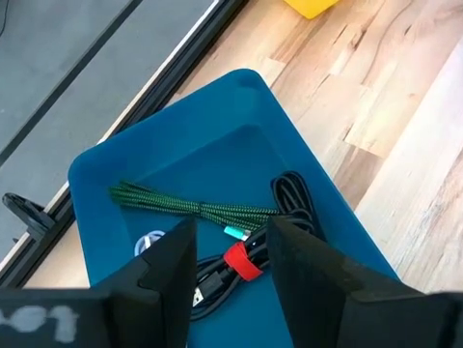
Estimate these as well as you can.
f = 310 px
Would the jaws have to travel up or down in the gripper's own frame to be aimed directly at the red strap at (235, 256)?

down

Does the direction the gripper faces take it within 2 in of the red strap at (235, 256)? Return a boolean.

false

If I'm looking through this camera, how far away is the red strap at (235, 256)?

9.2 in

